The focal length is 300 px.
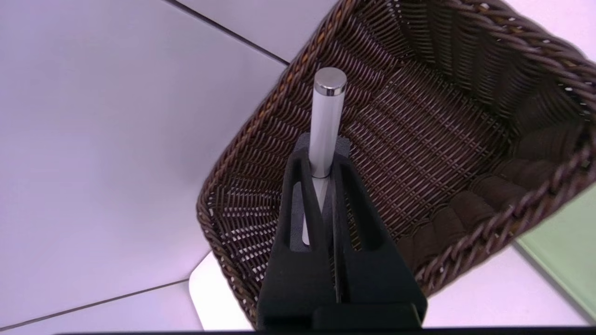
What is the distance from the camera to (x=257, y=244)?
327 millimetres

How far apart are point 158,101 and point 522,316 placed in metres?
0.33

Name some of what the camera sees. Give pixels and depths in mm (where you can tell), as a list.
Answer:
- basket [242,140]: 286 mm
- slim white pen [326,121]

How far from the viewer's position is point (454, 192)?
26.1 cm

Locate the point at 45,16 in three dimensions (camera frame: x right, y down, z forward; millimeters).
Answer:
(-127, -77, 150)

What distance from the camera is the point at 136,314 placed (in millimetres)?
424

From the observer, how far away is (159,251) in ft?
1.29

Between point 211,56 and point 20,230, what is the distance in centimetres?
21.4

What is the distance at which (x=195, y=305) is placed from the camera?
490 millimetres

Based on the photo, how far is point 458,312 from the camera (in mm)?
265

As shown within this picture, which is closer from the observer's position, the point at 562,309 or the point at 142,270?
the point at 562,309

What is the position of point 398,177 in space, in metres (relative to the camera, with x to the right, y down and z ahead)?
(0.098, 0.008, 0.290)

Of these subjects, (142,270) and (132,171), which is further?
(142,270)

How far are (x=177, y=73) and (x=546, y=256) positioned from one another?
0.31m

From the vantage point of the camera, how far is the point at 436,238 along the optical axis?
0.21 metres

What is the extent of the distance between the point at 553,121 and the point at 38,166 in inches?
13.48

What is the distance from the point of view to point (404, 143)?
0.948 ft

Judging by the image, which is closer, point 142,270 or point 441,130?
point 441,130
